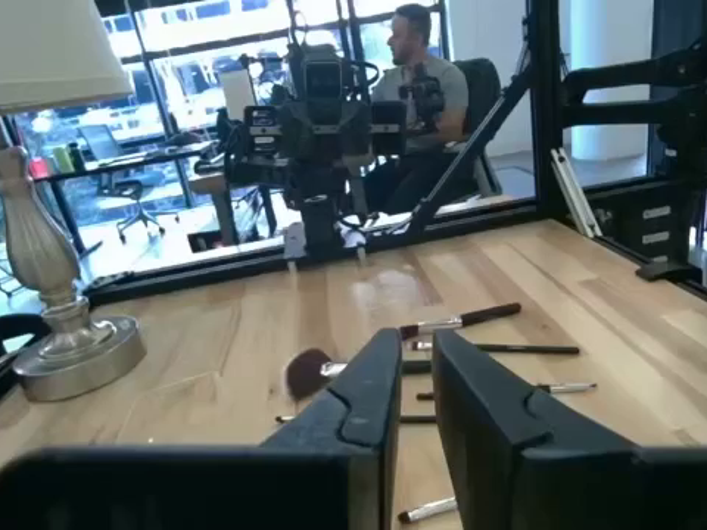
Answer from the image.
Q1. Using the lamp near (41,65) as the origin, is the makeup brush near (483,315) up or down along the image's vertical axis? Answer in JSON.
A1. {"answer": "down"}

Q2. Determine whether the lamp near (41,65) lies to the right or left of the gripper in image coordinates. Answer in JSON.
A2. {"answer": "left"}

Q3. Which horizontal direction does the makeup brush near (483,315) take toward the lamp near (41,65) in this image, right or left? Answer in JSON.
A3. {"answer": "left"}

